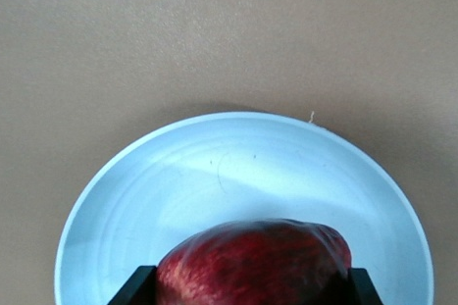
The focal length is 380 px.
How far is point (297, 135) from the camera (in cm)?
19.8
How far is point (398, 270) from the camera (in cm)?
20.8
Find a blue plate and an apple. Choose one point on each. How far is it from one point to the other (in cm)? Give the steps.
Blue plate: pixel (206, 171), depth ≈ 20.6 cm
Apple: pixel (249, 302), depth ≈ 12.3 cm
Difference in the image plane ≈ 4.8 cm
Depth difference = 20.6 - 12.3 = 8.3 cm
Total distance = sqrt(difference in the image plane^2 + depth difference^2) = sqrt(4.8^2 + 8.3^2) = 9.6 cm
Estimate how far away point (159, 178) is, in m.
0.202
